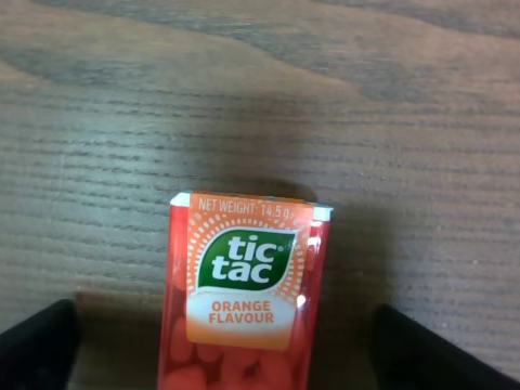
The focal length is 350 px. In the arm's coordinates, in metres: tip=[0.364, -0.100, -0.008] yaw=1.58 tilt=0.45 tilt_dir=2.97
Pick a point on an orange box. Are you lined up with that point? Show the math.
Orange box: at (246, 293)
Spot straight below the gripper: (217, 325)
Offset right in the picture ≈ 0.006 m
Offset up in the picture ≈ 0.014 m
Picture right, in the arm's axes = (cos(yaw), sin(yaw)) = (cos(1.58), sin(1.58)) = (-0.009, 1.000)
Picture up, in the arm's axes = (-sin(yaw), cos(yaw)) = (-1.000, -0.009)
Move = offset right * picture right + offset up * picture up = 0.006 * (-0.009, 1.000) + 0.014 * (-1.000, -0.009) = (-0.014, 0.006) m
New position = tip + move = (0.364, -0.100) + (-0.014, 0.006) = (0.350, -0.094) m
Distance to move = sqrt((-0.014)^2 + 0.006^2) = 0.015 m
Lined up (within 0.02 m)? 0.015 < 0.02, so yes
